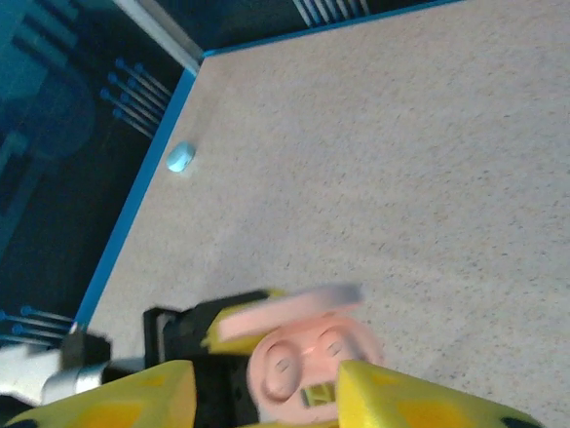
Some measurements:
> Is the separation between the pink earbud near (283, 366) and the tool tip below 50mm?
No
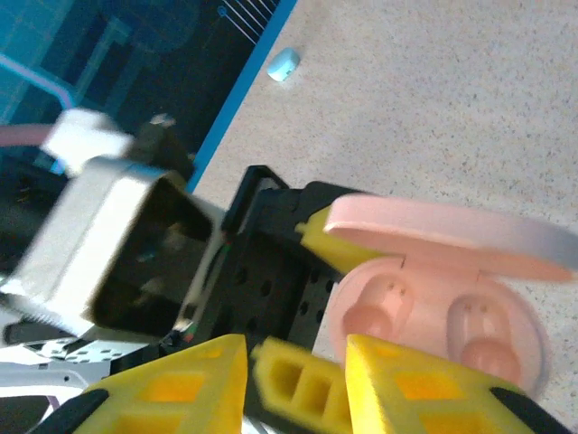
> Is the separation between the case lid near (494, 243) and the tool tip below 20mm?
No
